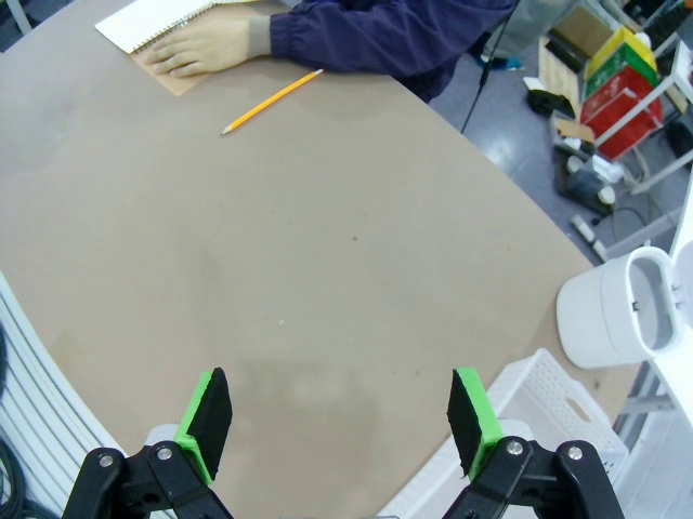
Question: What's the range from the camera to the yellow pencil at (272, 100)?
Answer: 48.9 centimeters.

Question: How far from the camera would you say the white round bin at (623, 314) is?
Answer: 35.6 centimeters.

Question: What is the distance between the camera and point (265, 474)?
Answer: 37.1 centimeters.

